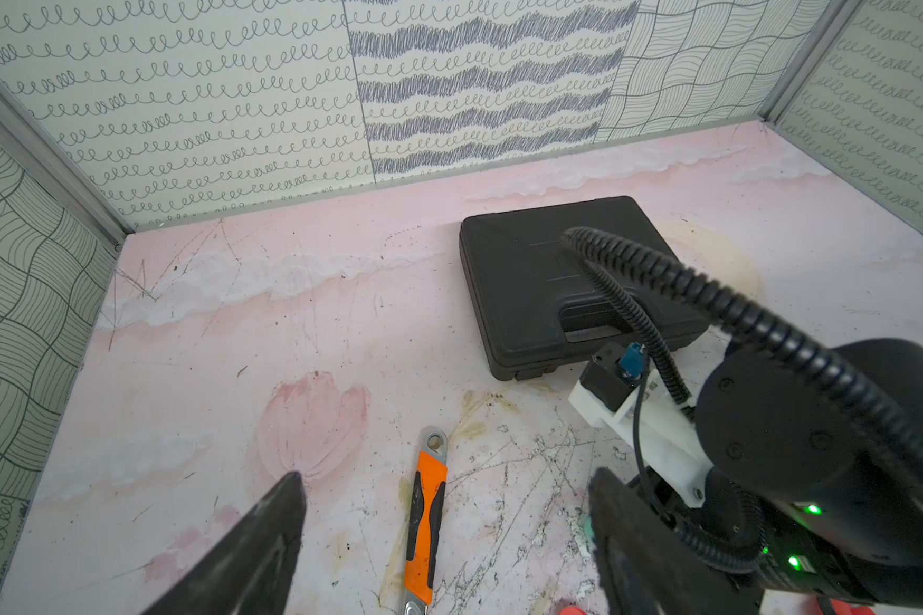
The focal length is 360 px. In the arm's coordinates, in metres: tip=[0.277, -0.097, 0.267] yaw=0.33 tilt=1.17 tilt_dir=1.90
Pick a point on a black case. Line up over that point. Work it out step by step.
Black case: at (536, 299)
Where the gripper would land: (452, 572)
Offset right in the image ≈ 0.089 m
Offset up in the image ≈ 0.204 m
Image right, in the arm's axes = (cos(yaw), sin(yaw)) = (cos(0.33), sin(0.33)) = (0.946, 0.324)
Image up, in the arm's axes = (-sin(yaw), cos(yaw)) = (-0.324, 0.946)
Move = offset right × image right + offset up × image up = 0.089 × (0.946, 0.324) + 0.204 × (-0.324, 0.946) = (0.018, 0.222) m
Goal = tip + move = (0.277, -0.097) + (0.018, 0.222) = (0.295, 0.125) m
Distance to move = √(0.018² + 0.222²) = 0.223 m
Lined up before moving (within 0.02 m)? 0.223 ≥ 0.02, so no
